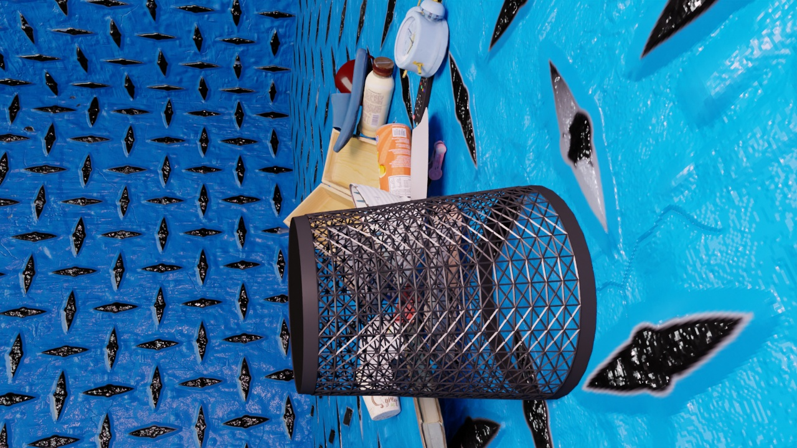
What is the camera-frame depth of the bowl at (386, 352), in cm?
100.4
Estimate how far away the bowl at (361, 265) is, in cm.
85.4
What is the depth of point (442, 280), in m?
0.80
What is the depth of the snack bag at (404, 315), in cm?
93.2
